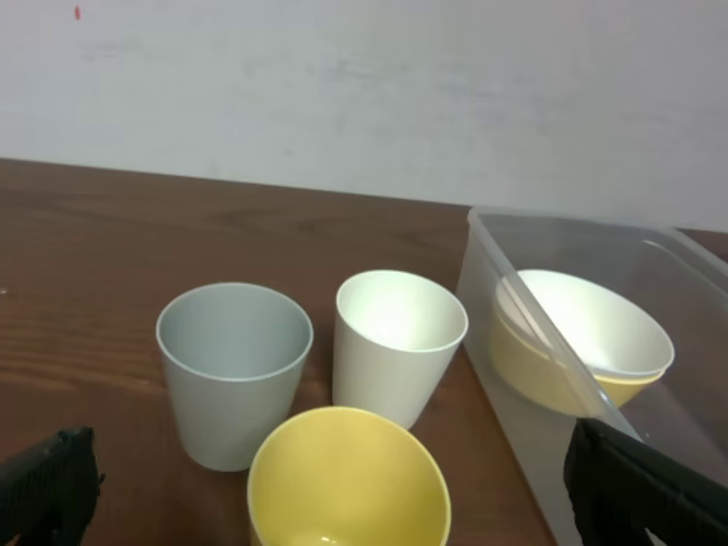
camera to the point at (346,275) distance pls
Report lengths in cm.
46.1 centimeters
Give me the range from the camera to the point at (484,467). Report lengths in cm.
30.6 centimeters
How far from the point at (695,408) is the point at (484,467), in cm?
18.7 centimeters
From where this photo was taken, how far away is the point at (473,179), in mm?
620 millimeters
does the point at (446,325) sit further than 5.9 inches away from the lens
Yes
